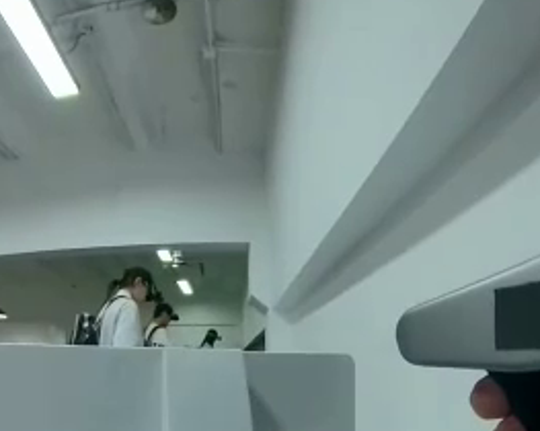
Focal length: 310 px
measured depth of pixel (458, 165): 74 cm.
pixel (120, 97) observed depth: 253 cm.
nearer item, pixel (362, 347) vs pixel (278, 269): Pixel (362, 347).
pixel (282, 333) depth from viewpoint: 253 cm.
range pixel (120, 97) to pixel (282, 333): 244 cm.
